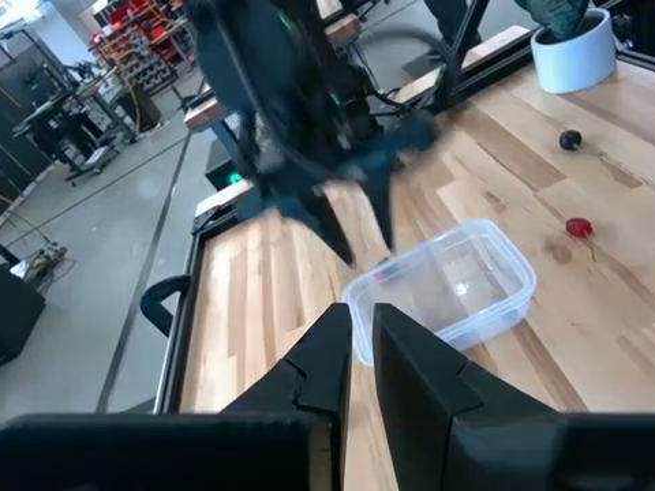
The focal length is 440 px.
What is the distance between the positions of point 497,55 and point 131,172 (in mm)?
5035

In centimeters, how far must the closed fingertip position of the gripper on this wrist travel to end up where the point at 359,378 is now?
36.1

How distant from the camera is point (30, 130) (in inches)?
196.65

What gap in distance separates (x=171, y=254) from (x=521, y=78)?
2.780 m

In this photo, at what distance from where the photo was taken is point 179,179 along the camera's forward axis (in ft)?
13.548

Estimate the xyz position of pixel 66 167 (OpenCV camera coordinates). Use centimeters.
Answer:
(-332.3, -99.8, 560.0)

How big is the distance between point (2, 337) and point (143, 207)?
152.6 cm

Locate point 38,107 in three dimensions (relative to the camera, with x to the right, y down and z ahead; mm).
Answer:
(-3372, -1619, 5140)

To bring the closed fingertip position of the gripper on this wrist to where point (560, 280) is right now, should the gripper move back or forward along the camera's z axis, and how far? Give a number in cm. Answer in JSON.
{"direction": "forward", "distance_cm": 30.8}

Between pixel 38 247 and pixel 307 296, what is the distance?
464.9cm

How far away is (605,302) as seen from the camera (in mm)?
380

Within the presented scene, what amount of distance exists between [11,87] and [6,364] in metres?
3.546

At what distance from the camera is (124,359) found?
94.75 inches

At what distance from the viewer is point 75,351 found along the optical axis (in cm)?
274.3

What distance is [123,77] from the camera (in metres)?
5.404

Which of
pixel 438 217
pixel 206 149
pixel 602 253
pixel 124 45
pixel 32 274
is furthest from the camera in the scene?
pixel 124 45

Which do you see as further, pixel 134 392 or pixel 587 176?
pixel 134 392

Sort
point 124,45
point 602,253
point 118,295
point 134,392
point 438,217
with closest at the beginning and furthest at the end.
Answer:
point 602,253 < point 438,217 < point 134,392 < point 118,295 < point 124,45

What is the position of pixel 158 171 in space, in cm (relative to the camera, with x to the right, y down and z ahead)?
(-175.2, -77.3, 460.0)

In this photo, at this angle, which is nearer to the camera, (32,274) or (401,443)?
(401,443)

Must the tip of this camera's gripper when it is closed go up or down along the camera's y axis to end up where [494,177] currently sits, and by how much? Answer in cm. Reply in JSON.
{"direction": "up", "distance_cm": 10.7}

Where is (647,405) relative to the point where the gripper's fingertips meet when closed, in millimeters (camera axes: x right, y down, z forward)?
(218, 94, 201)

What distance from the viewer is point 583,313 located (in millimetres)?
383

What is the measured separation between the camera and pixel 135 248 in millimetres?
3456

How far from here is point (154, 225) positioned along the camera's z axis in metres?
3.620

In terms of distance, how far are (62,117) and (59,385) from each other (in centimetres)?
388.2

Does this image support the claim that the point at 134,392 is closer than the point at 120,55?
Yes
